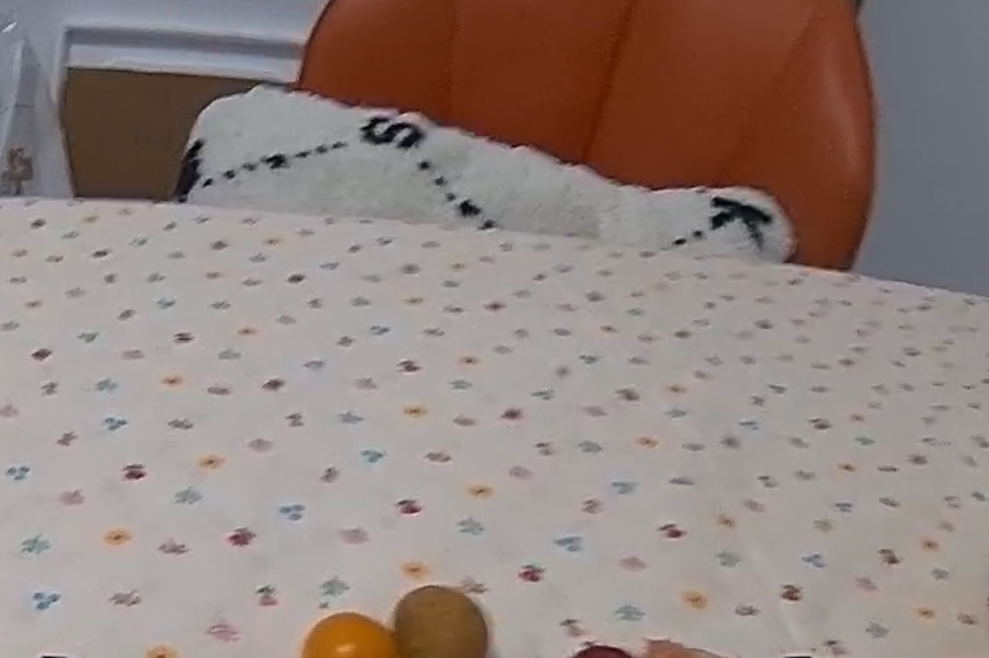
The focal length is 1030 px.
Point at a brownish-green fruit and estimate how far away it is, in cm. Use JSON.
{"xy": [442, 633], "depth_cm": 25.8}
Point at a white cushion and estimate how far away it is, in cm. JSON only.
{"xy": [484, 179], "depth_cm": 75.8}
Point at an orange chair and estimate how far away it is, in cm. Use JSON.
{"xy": [594, 55], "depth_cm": 82.3}
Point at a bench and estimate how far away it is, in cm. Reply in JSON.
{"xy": [305, 386], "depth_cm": 37.6}
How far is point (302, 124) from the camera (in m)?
0.767
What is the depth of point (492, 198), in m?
0.755
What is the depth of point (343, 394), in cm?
37.5
